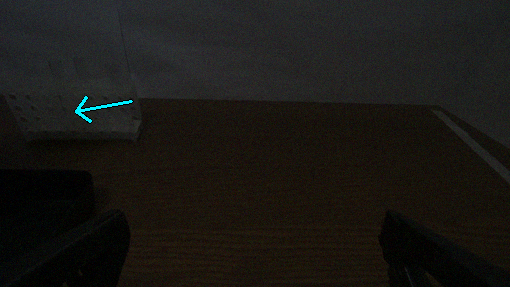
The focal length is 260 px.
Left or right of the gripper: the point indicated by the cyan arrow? left
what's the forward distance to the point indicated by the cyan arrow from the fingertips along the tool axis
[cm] 29.5
